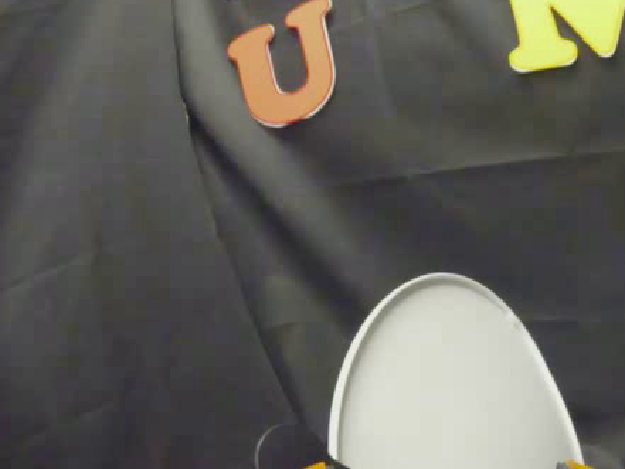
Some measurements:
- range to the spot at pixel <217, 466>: 111 cm.
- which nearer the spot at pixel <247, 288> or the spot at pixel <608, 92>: The spot at pixel <608, 92>.
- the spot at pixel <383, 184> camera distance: 100 cm.
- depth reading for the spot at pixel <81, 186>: 100 cm.
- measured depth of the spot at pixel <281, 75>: 106 cm.
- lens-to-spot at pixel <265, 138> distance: 114 cm.
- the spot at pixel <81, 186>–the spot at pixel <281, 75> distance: 56 cm.
